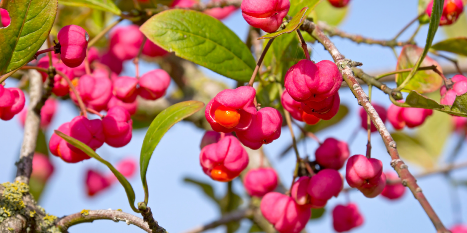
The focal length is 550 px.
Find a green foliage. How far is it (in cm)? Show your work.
Pixel: (201, 42)
Opposite edges: (150, 18), (254, 67)
Size in the image = sqrt((254 - 150)**2 + (67 - 18)**2) = 115 px
Actual size ~ 3.2 cm
Distance from the camera = focal length * actual size / size in the image = 550 * 3.2 / 115 = 15.3 cm
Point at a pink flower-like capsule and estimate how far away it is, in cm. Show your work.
Pixel: (313, 80)
Opposite edges: (284, 84), (342, 77)
Size in the image = sqrt((342 - 284)**2 + (84 - 77)**2) = 58 px
Actual size ~ 1.3 cm
Distance from the camera = focal length * actual size / size in the image = 550 * 1.3 / 58 = 12.3 cm
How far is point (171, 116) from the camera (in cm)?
13.3
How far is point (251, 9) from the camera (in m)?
0.12
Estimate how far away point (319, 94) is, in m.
0.12
